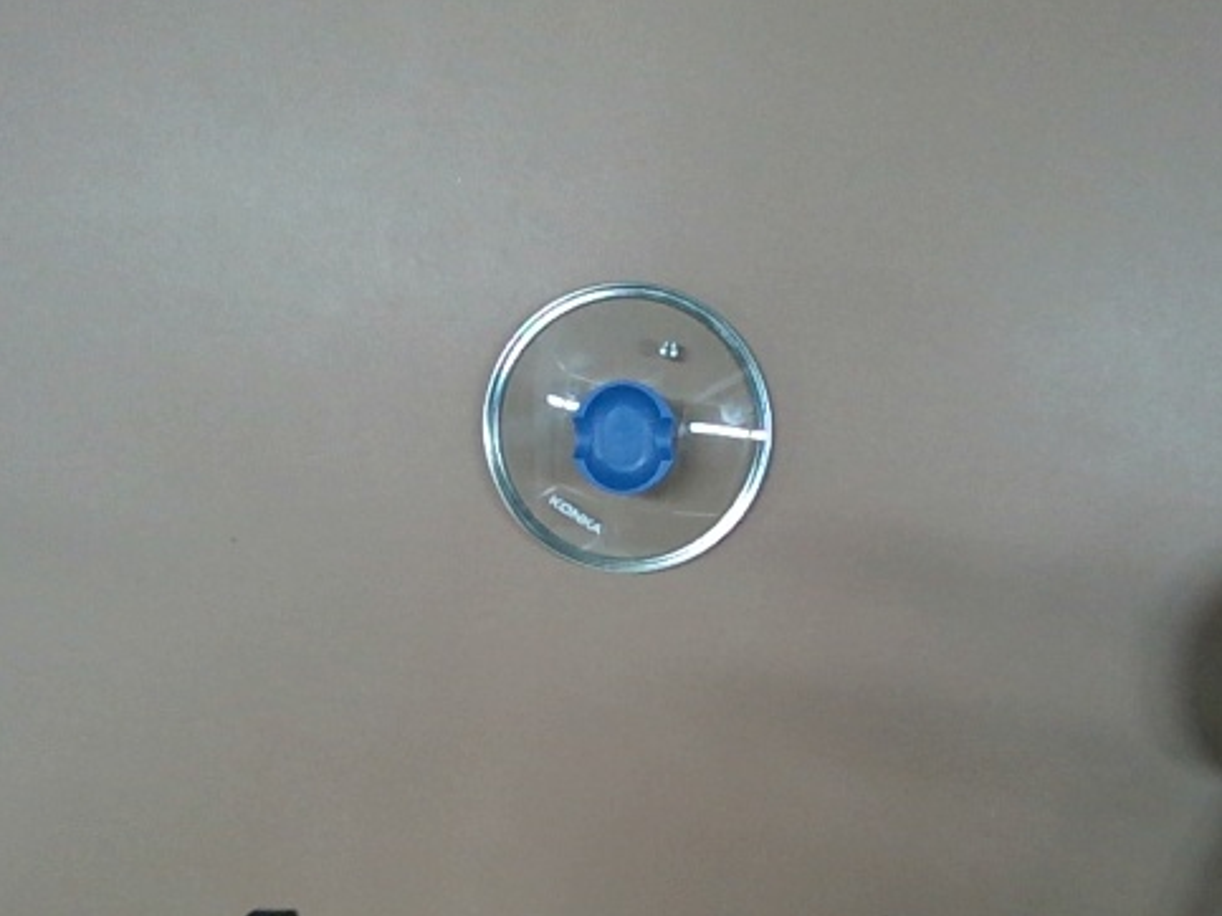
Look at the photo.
- the lid near (x=626, y=416) - width: 6.7 in.
